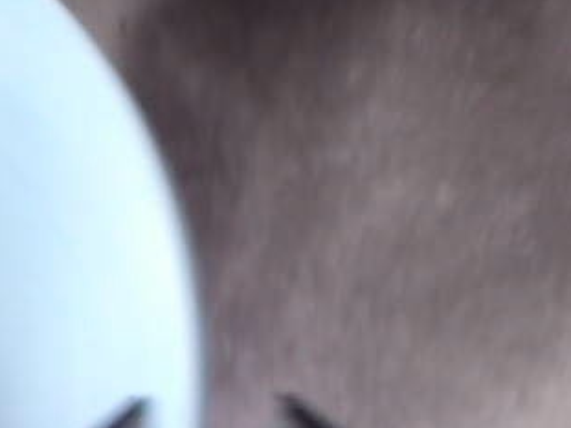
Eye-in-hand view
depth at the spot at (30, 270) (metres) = 0.190
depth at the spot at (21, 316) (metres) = 0.190
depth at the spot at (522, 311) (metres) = 0.269
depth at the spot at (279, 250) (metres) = 0.309
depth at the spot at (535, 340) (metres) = 0.266
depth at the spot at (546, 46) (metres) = 0.275
